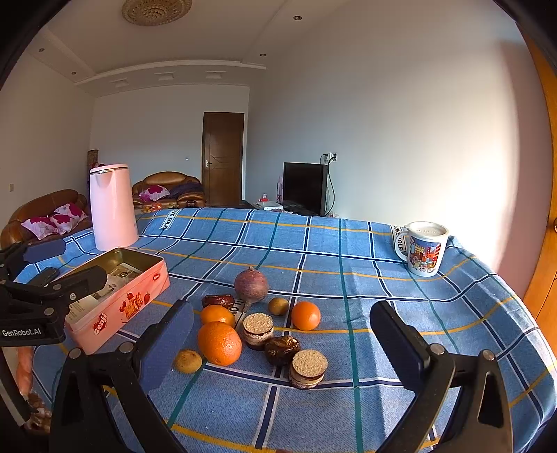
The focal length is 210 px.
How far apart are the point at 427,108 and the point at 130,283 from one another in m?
1.463

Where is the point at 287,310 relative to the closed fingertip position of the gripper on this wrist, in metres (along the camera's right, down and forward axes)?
(0.007, 0.056, 0.143)

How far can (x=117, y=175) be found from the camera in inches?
15.40

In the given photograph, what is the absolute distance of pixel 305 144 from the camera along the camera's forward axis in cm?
213.0

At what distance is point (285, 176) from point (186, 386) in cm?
224.8

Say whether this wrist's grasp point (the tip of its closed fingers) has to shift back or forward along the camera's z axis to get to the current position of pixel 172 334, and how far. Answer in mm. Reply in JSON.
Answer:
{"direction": "back", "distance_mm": 51}

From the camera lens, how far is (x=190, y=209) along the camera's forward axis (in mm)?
575

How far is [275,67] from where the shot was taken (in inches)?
98.88

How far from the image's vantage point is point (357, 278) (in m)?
0.362

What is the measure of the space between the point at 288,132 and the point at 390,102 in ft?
5.248

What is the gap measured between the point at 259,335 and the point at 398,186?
4.359ft

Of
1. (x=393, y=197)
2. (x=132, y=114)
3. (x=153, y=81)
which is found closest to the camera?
(x=393, y=197)

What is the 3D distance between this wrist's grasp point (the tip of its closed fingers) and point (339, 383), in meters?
0.122

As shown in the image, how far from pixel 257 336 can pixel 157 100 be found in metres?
4.776

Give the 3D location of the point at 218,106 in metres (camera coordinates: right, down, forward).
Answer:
(-1.304, -2.795, 3.711)

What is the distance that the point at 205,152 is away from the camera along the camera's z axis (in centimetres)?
397.8

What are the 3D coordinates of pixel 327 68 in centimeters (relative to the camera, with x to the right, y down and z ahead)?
(44.5, -165.0, 153.2)

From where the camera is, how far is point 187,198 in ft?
10.453

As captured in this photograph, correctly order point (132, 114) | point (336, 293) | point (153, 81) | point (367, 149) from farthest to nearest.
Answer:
point (132, 114)
point (153, 81)
point (367, 149)
point (336, 293)

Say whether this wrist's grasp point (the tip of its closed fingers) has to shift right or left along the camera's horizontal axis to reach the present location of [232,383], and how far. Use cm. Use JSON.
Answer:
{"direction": "left", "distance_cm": 4.7}

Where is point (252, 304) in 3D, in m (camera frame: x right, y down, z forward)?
(-0.040, 0.091, 0.292)

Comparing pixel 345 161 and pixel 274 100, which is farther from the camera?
pixel 274 100

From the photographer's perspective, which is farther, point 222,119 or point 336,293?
point 222,119

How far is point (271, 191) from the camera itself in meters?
3.157

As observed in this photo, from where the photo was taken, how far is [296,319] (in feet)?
0.799

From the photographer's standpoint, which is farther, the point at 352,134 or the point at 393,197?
the point at 352,134

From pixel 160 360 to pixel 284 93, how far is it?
3.101 metres
